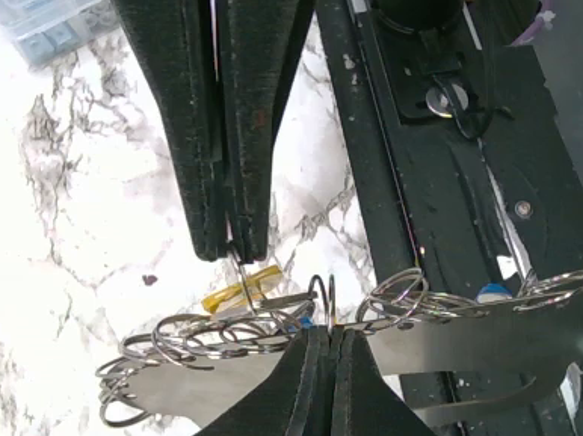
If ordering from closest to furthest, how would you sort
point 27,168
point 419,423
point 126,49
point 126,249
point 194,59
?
point 419,423 → point 194,59 → point 126,249 → point 27,168 → point 126,49

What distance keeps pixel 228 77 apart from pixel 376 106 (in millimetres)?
333

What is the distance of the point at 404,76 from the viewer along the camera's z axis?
436 mm

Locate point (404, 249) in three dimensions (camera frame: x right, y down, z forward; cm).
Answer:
(7.4, 2.1, 38.2)

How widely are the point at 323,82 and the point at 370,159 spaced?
0.071m

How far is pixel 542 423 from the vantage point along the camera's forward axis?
321 mm

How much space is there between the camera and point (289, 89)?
0.125 meters

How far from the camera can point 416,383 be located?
1.118 ft

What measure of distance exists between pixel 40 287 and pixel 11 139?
0.382 ft

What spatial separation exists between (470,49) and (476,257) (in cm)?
16.9

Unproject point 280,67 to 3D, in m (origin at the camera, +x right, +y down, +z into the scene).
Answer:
(-0.002, -0.028, 0.114)

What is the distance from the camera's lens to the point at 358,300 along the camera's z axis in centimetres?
36.5

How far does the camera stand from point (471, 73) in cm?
43.4

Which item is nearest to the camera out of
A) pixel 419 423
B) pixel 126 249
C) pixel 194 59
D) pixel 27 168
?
pixel 419 423

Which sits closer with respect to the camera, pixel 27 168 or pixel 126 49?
pixel 27 168

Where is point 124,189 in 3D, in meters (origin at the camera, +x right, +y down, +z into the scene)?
(-0.110, -0.018, 0.412)

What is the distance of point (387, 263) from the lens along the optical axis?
0.377 meters

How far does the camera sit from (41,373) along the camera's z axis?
1.169 ft

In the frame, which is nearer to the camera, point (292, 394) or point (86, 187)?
point (292, 394)

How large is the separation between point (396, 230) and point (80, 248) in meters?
0.203

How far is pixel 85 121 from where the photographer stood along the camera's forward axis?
1.441 feet

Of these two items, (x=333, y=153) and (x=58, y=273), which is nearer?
(x=58, y=273)

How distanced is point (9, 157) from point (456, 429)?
34.4 centimetres
